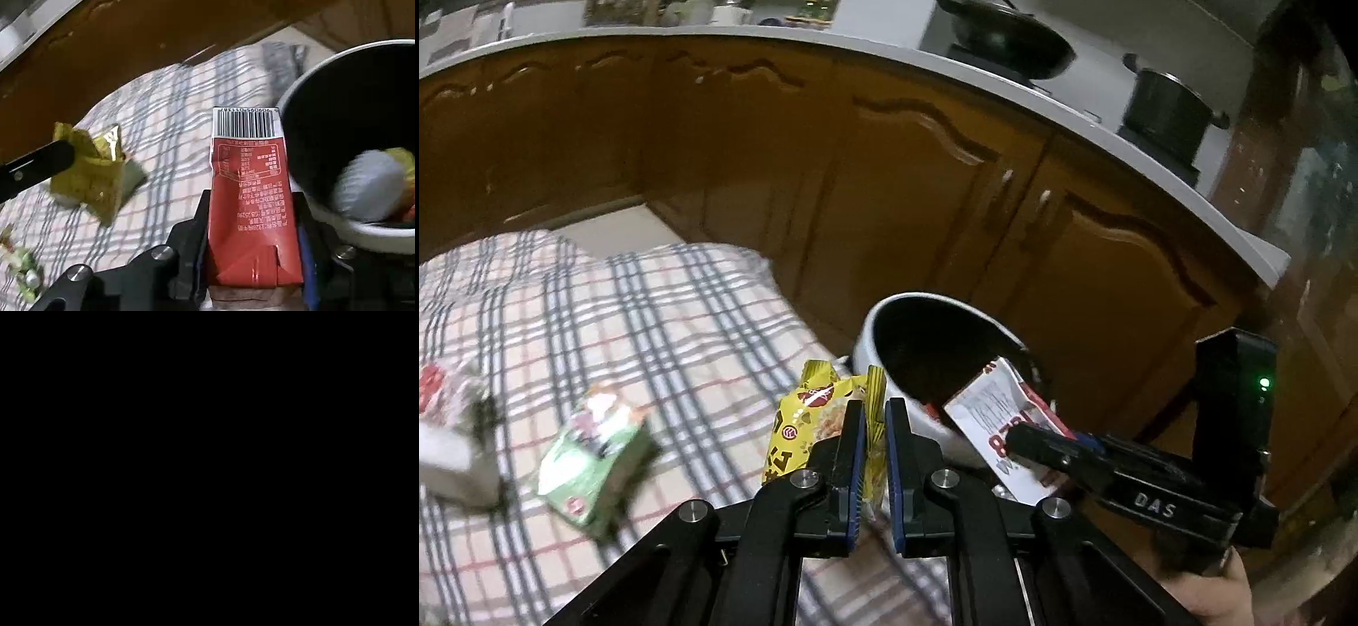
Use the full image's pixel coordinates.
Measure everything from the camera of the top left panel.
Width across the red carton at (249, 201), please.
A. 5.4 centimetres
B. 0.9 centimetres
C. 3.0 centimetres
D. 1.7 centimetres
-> C.
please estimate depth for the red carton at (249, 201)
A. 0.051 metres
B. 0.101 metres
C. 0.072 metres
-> B.
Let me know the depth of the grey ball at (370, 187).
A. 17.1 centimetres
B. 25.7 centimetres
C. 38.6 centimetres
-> B.
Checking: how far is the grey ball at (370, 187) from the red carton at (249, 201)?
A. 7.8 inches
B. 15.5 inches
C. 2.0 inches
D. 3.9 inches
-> A.
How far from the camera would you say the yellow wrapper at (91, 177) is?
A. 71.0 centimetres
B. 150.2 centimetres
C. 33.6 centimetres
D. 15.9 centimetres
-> D.
